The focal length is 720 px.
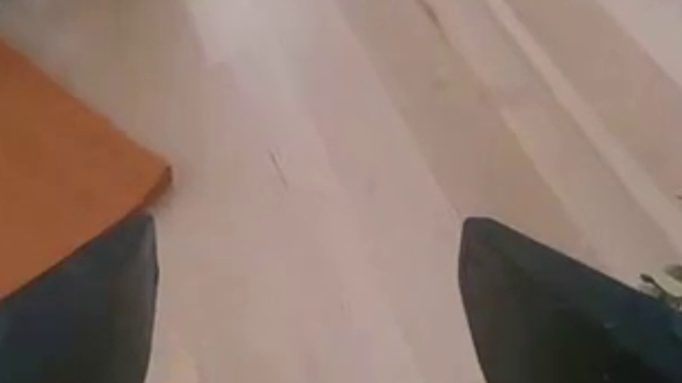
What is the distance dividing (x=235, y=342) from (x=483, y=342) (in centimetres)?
23.8

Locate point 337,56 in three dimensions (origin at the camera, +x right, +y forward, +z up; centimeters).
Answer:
(-0.3, 43.4, 8.2)

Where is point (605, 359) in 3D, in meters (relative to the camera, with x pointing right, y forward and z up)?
(0.026, 0.077, -0.017)

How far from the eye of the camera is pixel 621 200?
1.179ft

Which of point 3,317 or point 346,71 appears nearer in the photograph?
point 3,317

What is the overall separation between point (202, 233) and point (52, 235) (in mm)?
79

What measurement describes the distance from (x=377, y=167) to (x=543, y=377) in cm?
29.4

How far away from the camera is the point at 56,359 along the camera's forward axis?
6.1 centimetres

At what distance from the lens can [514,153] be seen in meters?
0.380

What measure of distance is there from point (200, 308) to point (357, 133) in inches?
5.06

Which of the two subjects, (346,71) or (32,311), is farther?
(346,71)

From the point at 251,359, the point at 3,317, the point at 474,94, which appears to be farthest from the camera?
the point at 474,94

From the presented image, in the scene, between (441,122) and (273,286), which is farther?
(441,122)

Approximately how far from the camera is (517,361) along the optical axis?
0.094 meters

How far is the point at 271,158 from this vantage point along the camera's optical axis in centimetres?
39.1

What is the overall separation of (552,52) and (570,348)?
0.366 meters

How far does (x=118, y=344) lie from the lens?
80mm

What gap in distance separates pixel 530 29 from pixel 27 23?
1.104 feet

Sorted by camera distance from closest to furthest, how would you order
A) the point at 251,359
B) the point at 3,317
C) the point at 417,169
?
the point at 3,317 → the point at 251,359 → the point at 417,169

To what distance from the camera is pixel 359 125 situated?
0.401m

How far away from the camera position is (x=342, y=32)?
44.8cm

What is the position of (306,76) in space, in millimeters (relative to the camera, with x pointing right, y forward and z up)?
(-21, 427, 69)

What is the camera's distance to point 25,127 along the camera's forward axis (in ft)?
1.338
